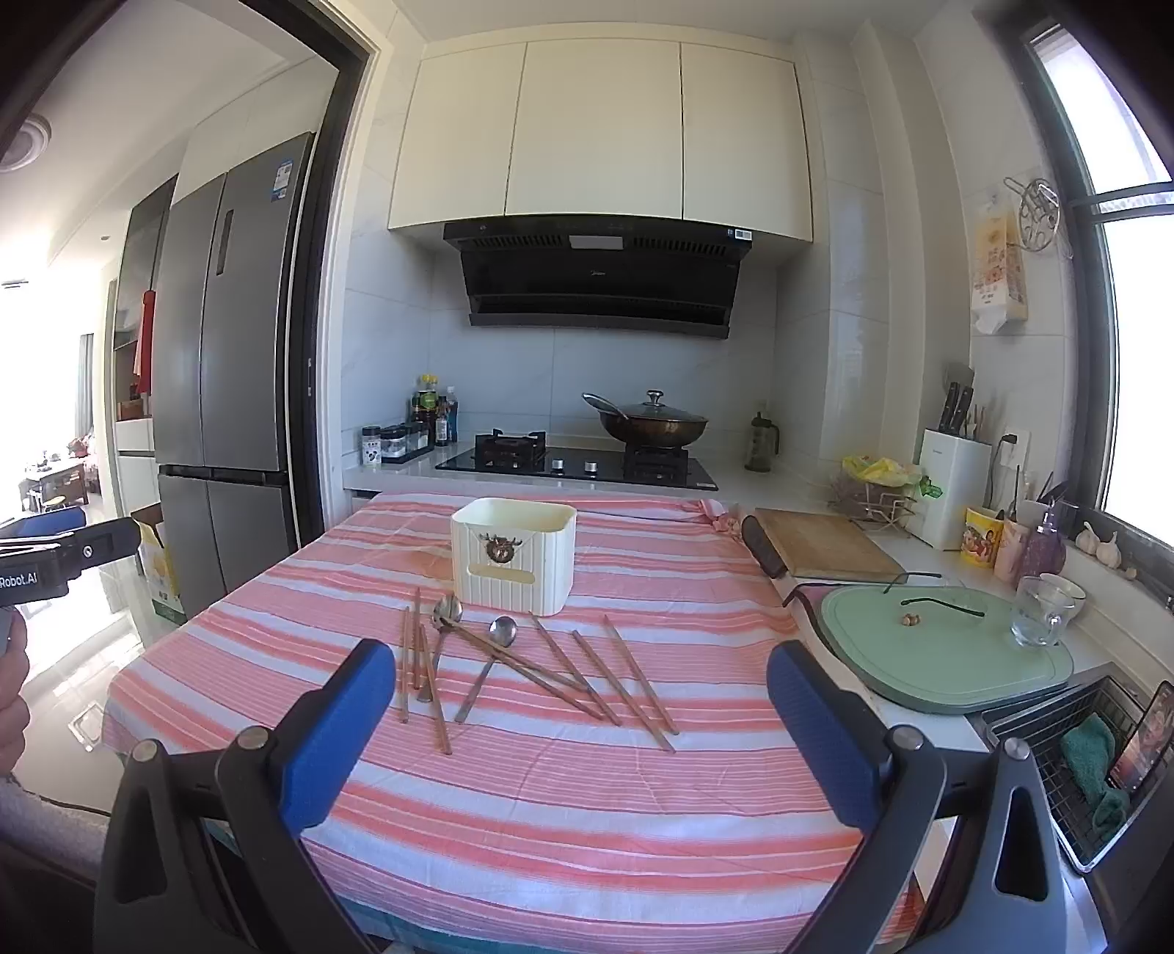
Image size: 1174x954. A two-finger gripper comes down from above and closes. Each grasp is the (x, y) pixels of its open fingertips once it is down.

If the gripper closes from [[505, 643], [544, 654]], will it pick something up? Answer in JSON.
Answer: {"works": false, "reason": "finger_hits_object"}

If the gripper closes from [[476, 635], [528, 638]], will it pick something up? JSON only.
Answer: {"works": true}

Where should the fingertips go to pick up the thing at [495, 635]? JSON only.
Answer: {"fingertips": [[481, 636], [522, 636]]}

